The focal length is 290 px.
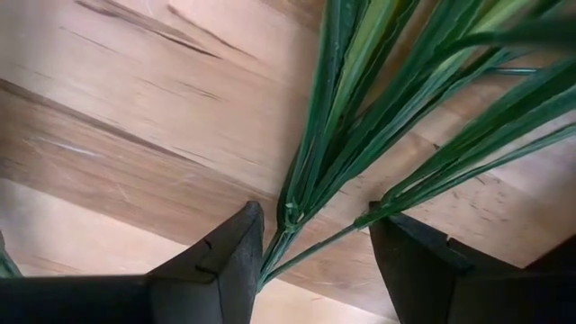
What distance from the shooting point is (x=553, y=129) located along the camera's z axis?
0.284 feet

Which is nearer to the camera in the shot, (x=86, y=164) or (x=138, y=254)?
(x=86, y=164)

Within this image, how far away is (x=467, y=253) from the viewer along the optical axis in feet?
0.216

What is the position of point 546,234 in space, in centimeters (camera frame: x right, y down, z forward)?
(9.8, 2.8, 11.1)

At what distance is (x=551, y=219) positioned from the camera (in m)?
0.107

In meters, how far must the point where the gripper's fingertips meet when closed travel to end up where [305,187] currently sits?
0.016

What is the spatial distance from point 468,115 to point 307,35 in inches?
2.12

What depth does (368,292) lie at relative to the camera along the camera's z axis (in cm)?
14.1

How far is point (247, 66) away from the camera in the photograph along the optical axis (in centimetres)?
8.4

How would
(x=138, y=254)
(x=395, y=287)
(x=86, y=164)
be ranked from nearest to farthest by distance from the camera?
(x=395, y=287), (x=86, y=164), (x=138, y=254)

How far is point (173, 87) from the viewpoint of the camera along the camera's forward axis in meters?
0.089

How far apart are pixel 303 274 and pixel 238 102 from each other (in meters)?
0.088

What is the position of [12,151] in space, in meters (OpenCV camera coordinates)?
(-0.104, -0.004, 0.106)

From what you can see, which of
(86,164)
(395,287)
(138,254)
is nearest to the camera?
(395,287)

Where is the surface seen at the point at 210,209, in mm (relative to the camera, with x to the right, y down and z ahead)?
(-34, 19, 118)

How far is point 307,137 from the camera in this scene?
0.091 metres

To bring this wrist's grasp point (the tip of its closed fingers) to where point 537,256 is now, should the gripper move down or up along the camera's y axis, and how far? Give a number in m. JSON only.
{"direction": "down", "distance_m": 0.021}

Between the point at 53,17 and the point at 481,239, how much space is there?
163 mm

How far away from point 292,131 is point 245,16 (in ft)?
0.118

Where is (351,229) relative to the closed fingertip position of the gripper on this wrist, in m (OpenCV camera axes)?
(0.012, 0.008, 0.005)

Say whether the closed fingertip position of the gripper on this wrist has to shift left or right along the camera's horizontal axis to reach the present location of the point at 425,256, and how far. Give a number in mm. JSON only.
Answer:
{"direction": "right", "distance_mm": 21}

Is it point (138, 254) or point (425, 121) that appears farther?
point (138, 254)

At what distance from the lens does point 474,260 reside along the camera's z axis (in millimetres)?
62

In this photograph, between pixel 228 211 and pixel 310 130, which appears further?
pixel 228 211

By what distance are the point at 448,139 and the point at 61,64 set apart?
12.2 centimetres

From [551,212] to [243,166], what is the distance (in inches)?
4.50

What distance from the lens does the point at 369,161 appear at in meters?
0.093
